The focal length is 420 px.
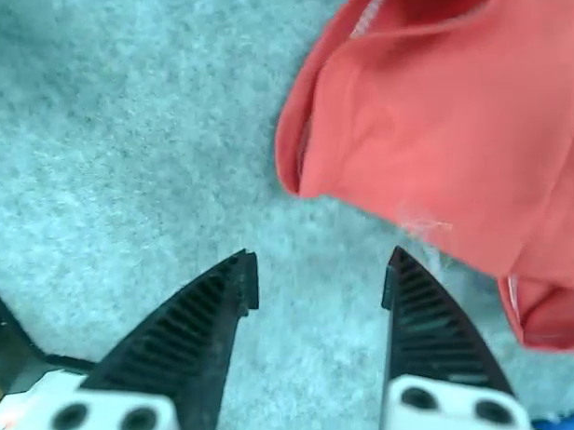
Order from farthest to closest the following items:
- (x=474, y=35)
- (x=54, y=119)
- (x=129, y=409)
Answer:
(x=54, y=119), (x=474, y=35), (x=129, y=409)

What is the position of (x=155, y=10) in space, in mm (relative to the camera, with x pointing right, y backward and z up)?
(-43, -138, 67)

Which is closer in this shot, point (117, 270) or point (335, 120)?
point (335, 120)

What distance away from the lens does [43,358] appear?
8.86 inches

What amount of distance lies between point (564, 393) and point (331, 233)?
159 millimetres

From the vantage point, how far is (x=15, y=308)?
0.210 m

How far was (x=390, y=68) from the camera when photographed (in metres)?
0.142

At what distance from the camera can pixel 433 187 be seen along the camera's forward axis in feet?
0.521

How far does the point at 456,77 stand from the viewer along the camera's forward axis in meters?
0.140

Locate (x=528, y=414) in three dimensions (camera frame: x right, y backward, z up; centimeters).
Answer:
(13.2, -23.2, -10.9)

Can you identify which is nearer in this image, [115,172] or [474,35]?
[474,35]

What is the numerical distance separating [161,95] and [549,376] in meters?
0.228

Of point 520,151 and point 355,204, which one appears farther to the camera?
point 355,204

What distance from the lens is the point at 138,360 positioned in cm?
8.7

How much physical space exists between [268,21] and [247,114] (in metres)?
0.032

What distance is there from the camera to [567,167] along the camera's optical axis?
0.477 ft

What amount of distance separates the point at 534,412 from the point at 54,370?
259mm

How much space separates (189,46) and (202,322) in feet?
0.310

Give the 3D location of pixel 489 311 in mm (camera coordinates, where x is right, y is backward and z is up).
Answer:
(93, -197, -44)

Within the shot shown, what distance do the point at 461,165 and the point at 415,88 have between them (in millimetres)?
33

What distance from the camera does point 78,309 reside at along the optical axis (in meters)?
0.209

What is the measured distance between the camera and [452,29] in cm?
13.4

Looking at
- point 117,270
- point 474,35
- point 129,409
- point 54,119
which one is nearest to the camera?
point 129,409
